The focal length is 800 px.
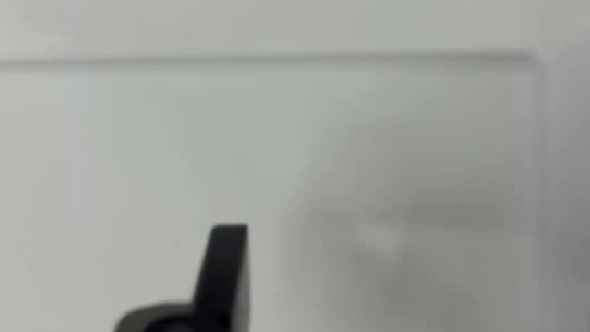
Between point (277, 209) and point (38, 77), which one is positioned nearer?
point (277, 209)

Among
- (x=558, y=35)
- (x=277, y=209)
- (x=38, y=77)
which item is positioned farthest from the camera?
(x=38, y=77)

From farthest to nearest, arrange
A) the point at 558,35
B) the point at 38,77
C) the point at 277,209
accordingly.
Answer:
the point at 38,77, the point at 277,209, the point at 558,35

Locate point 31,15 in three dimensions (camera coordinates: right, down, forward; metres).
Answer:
(-0.068, -0.039, 0.206)

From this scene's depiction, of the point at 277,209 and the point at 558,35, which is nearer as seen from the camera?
the point at 558,35

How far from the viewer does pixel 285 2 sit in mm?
180

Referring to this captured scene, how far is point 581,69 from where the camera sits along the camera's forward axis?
6.13 inches

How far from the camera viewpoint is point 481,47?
0.164m

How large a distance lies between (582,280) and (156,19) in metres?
0.113

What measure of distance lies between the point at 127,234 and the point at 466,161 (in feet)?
0.288

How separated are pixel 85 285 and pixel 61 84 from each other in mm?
52

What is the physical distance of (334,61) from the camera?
0.177 m

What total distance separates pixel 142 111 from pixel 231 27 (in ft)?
0.106

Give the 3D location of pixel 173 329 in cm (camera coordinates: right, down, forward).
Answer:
(-1.8, 2.4, 11.6)

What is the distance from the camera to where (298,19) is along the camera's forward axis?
0.587ft

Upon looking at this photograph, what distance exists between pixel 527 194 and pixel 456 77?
2.8cm

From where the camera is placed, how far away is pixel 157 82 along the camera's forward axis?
19.6 centimetres

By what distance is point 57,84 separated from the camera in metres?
0.207

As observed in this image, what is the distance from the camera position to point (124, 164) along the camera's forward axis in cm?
20.1

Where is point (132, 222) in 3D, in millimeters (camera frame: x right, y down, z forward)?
(-41, 14, 202)

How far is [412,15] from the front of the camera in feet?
0.554

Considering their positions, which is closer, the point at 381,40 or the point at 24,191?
the point at 381,40

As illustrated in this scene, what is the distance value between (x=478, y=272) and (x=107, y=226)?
9.4cm
